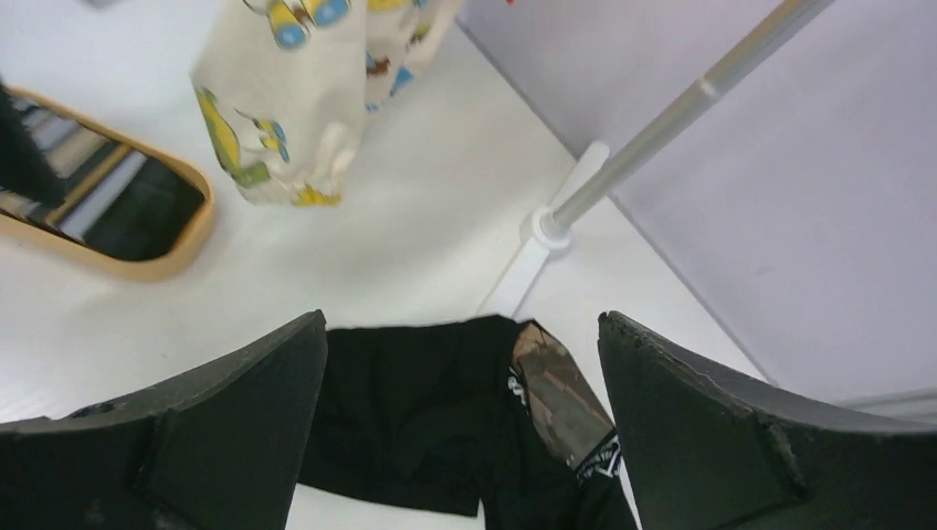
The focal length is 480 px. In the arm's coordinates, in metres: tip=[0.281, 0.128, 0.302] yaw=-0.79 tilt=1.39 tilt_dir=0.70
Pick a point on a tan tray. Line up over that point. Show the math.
Tan tray: pixel (141, 271)
Spot straight below the gripper: (321, 440)
Error right in the image ≈ -0.153 m
Error up in the image ≈ 0.109 m
Image right, in the arm's axes = (cos(yaw), sin(yaw)) = (cos(-0.79), sin(-0.79)) = (0.704, -0.710)
Image up, in the arm's axes = (-sin(yaw), cos(yaw)) = (0.710, 0.704)
Move = error right * image right + error up * image up = -0.153 * (0.704, -0.710) + 0.109 * (0.710, 0.704) = (-0.030, 0.185) m
New position = tip + move = (0.281, 0.128) + (-0.030, 0.185) = (0.251, 0.313) m
Length of the move = sqrt((-0.030)^2 + 0.185^2) = 0.187 m
Already lined up (within 0.02 m)? 0.187 >= 0.02, so no
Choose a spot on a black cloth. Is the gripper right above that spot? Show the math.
Black cloth: pixel (428, 444)
Spot straight below the gripper: (321, 440)
Error right in the image ≈ 0.082 m
Error up in the image ≈ -0.002 m
Image right, in the arm's axes = (cos(yaw), sin(yaw)) = (cos(-0.79), sin(-0.79)) = (0.704, -0.710)
Image up, in the arm's axes = (-sin(yaw), cos(yaw)) = (0.710, 0.704)
Move = error right * image right + error up * image up = 0.082 * (0.704, -0.710) + (-0.002) * (0.710, 0.704) = (0.056, -0.060) m
New position = tip + move = (0.281, 0.128) + (0.056, -0.060) = (0.337, 0.068) m
Length of the move = sqrt(0.056^2 + (-0.060)^2) = 0.082 m
Lined up (within 0.02 m)? 0.082 >= 0.02, so no
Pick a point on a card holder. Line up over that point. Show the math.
Card holder: pixel (128, 225)
Spot straight below the gripper: (321, 440)
Error right in the image ≈ -0.168 m
Error up in the image ≈ 0.140 m
Image right, in the arm's axes = (cos(yaw), sin(yaw)) = (cos(-0.79), sin(-0.79)) = (0.704, -0.710)
Image up, in the arm's axes = (-sin(yaw), cos(yaw)) = (0.710, 0.704)
Move = error right * image right + error up * image up = -0.168 * (0.704, -0.710) + 0.140 * (0.710, 0.704) = (-0.019, 0.218) m
New position = tip + move = (0.281, 0.128) + (-0.019, 0.218) = (0.262, 0.346) m
Length of the move = sqrt((-0.019)^2 + 0.218^2) = 0.219 m
Already lined up (within 0.02 m)? 0.219 >= 0.02, so no
